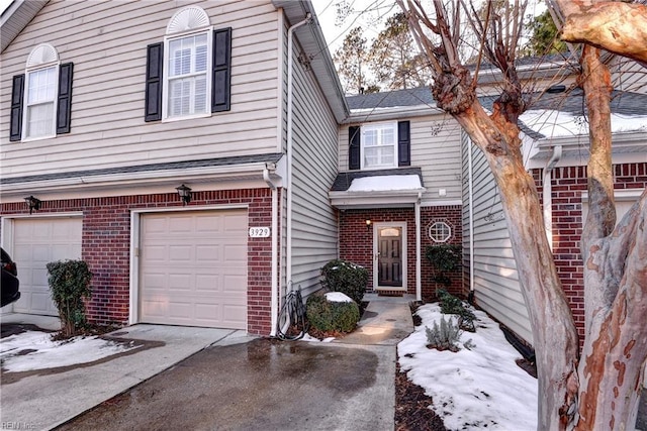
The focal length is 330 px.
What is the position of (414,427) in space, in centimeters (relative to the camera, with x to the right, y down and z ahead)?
(74, 172, 269)

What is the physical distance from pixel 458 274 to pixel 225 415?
279 inches

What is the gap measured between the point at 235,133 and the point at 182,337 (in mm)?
3401

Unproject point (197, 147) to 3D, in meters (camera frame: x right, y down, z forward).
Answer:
(-2.19, -1.18, 5.79)

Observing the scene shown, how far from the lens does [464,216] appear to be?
850cm

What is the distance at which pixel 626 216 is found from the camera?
1645 mm

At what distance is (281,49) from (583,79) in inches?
178

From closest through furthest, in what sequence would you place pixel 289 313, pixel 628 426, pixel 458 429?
1. pixel 628 426
2. pixel 458 429
3. pixel 289 313

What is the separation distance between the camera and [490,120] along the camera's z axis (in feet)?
6.97

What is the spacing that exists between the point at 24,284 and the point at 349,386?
7.40 metres

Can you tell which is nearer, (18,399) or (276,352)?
(18,399)

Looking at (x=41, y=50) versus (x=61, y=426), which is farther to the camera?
(x=41, y=50)

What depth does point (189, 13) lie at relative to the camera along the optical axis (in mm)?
5938

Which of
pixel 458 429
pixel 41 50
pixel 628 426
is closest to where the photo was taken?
pixel 628 426

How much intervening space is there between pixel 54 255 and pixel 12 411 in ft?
15.6

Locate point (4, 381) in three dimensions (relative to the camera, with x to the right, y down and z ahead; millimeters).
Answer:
(-3568, 1855, 3727)

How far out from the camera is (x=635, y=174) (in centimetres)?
402

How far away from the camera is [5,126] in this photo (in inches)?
287

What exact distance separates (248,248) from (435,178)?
19.0 ft

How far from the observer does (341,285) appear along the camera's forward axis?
6574mm

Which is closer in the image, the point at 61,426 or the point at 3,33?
the point at 61,426

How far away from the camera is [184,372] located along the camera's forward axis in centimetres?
388

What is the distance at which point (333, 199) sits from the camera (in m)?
8.52
